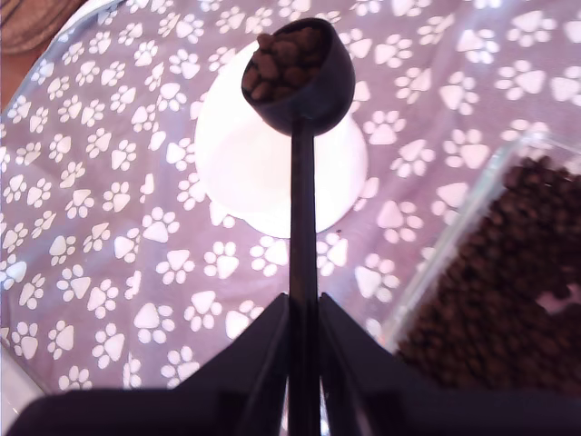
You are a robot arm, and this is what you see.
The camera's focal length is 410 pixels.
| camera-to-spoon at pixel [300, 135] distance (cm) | 16 |
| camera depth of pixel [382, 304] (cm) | 29 |
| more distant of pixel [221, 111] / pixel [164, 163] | pixel [164, 163] |
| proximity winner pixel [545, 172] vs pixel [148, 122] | pixel [545, 172] |
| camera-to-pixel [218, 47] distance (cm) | 42 |
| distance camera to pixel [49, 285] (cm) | 39 |
